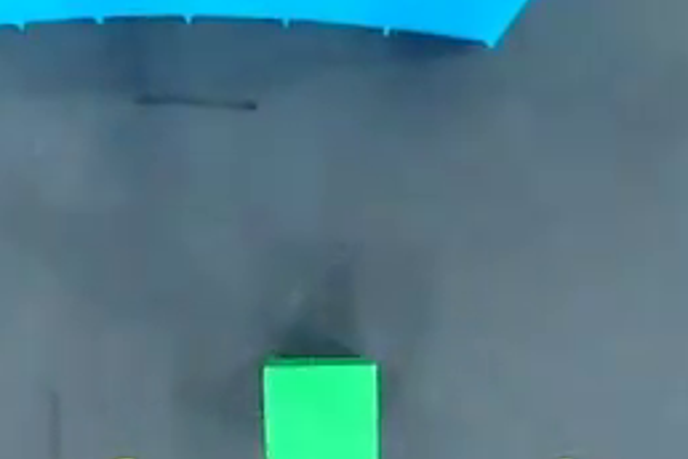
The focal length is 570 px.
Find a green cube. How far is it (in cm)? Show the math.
Position in the image: (316, 398)
Edge pixels: (262, 417), (377, 417)
Size in pixels = 377 − 262 = 115 px
True size ≈ 2.9 cm
Distance = focal length × true size / size in pixels = 570 × 2.9 / 115 = 14.4 cm
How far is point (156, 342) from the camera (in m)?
0.161
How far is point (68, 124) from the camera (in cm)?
16.4
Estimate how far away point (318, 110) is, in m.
0.173
